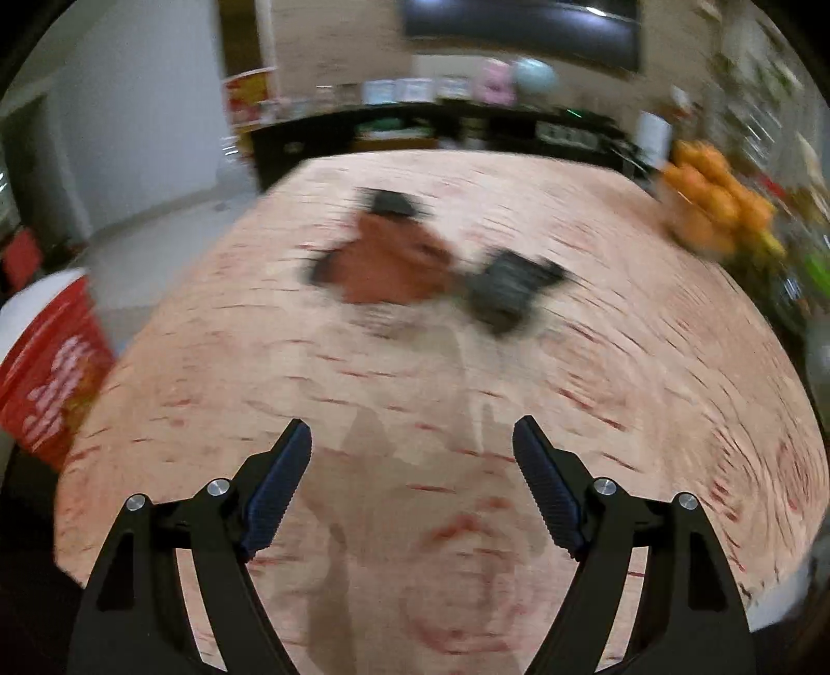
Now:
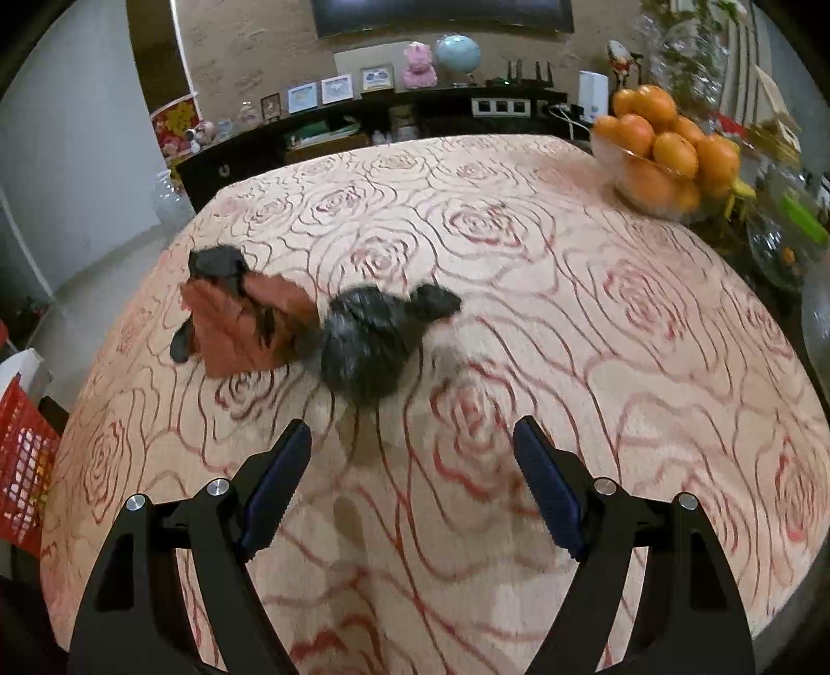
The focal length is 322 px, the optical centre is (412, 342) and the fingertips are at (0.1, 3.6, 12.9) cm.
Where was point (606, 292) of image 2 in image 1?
[657, 304]
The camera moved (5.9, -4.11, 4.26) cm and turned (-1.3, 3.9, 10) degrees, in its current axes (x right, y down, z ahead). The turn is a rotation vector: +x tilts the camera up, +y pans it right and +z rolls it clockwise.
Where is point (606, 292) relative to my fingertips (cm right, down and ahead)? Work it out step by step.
In image 1: (657, 304)
Lens distortion: too large to triangulate
Depth by eye ~ 18.6 cm
Right of the camera ~ 13.1 cm
Down from the camera ~ -3.4 cm
Offset = (right, down, depth) - fingertips = (13.1, -3.4, 18.6) - (0.1, 3.6, 12.9) = (13.0, -7.0, 5.7) cm
Would closing now pinch that exact spot? no
